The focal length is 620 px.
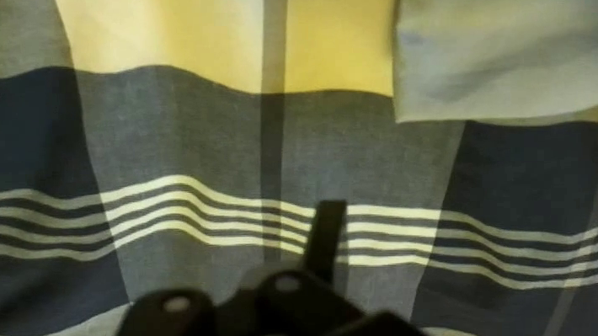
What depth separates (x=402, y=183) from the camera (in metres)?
0.273

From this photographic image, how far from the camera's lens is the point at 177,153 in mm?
275

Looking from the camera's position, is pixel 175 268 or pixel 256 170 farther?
pixel 175 268

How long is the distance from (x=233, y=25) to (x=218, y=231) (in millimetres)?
115

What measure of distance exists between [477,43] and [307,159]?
0.094m

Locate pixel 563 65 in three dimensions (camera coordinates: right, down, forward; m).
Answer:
(0.091, -0.036, 0.202)

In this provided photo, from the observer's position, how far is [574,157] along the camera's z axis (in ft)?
0.827

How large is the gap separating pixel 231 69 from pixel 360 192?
0.082 metres

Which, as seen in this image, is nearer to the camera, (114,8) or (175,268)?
(114,8)

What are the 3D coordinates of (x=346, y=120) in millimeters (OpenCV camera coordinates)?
(20, -19, 253)

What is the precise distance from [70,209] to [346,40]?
0.150 metres

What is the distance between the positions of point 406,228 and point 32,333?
0.207m

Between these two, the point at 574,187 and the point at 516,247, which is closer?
the point at 574,187

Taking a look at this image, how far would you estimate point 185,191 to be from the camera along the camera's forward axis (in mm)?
291

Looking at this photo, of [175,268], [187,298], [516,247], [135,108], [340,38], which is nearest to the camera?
[187,298]

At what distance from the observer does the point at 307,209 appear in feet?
0.937

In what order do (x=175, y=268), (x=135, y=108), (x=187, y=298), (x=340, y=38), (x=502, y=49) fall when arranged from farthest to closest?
(x=175, y=268)
(x=135, y=108)
(x=340, y=38)
(x=502, y=49)
(x=187, y=298)

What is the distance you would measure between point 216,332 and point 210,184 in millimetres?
174

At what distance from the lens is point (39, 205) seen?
0.293 metres

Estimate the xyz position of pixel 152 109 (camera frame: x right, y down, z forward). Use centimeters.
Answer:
(-5.8, -2.4, 26.0)

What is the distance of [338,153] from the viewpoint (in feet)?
0.869

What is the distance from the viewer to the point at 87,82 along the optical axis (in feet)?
0.828

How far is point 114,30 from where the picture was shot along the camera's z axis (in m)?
0.236
